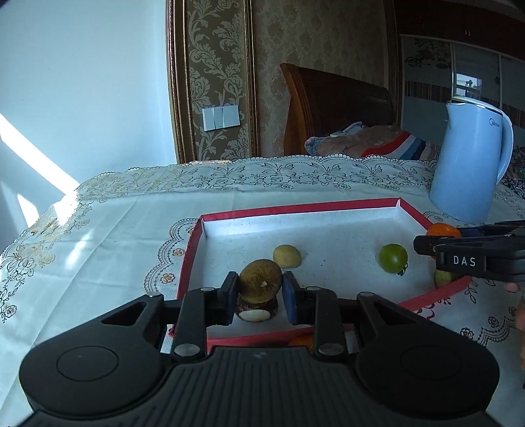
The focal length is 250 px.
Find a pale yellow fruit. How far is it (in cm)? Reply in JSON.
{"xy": [286, 255], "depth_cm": 26.5}
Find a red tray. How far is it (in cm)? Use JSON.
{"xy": [295, 208], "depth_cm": 33.9}
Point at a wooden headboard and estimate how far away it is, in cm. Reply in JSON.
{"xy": [335, 108], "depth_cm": 136.7}
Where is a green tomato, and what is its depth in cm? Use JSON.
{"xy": [393, 258], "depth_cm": 24.2}
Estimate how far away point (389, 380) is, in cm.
4.4
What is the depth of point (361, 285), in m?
0.245
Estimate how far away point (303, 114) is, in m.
1.139
